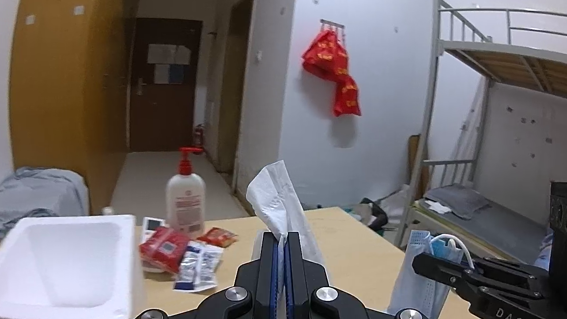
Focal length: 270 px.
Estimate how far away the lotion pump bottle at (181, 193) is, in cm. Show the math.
Real span ≈ 8.1 cm
Opposite edges: (165, 193), (205, 193)
Apparent span = 205 - 165 = 40 px
Depth = focal length × real span / apparent span = 270 × 8.1 / 40 = 54.7 cm
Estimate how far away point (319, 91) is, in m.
1.809
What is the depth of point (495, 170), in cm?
177.8
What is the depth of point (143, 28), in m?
3.268
